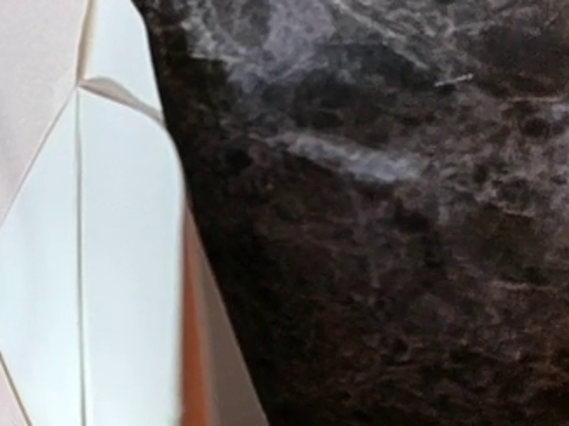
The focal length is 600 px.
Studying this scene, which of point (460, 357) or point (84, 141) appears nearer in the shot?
point (460, 357)

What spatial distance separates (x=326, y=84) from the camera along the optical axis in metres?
0.065

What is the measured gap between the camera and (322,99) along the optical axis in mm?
66

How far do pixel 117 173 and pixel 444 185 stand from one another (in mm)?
53

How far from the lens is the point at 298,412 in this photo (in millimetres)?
80

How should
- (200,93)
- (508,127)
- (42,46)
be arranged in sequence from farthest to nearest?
(42,46), (200,93), (508,127)

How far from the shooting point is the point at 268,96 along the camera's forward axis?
0.231 feet

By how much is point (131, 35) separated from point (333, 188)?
0.038 metres

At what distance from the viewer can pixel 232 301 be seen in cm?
8.3

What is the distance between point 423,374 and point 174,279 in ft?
0.131

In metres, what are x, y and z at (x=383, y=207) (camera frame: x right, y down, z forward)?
(0.011, -0.001, 0.064)

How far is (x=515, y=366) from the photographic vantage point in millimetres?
58

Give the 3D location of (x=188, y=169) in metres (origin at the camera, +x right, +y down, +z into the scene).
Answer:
(-0.013, -0.006, 0.082)

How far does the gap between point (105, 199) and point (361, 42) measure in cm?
5.3

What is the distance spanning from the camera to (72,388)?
11.9cm

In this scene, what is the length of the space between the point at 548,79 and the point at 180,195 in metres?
0.050

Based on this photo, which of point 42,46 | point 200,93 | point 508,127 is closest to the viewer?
point 508,127

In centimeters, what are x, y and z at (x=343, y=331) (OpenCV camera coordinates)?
(0.7, 1.4, 7.1)

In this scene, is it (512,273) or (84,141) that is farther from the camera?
(84,141)

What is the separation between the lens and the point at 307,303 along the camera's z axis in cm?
7.4

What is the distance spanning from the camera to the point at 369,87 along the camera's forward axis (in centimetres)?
6.2
